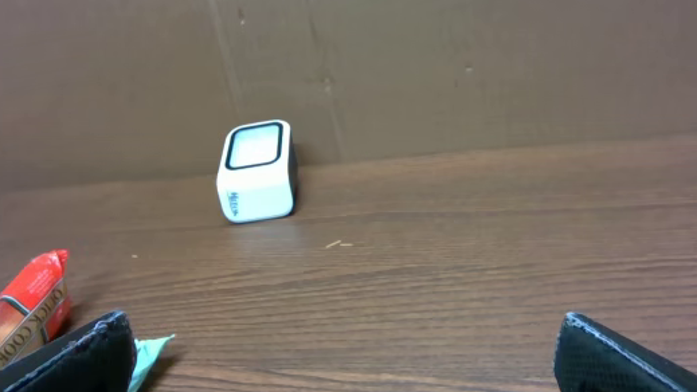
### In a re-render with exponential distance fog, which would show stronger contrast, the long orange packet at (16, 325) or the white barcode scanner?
The long orange packet.

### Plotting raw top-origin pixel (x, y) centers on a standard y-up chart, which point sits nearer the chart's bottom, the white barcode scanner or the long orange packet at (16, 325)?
The white barcode scanner.

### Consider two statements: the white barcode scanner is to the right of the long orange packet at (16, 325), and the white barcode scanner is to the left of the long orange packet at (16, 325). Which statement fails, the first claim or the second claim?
The second claim.

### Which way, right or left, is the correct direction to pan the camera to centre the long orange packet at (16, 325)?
Left.

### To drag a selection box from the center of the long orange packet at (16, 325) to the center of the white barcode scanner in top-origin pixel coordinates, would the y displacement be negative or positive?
Negative.

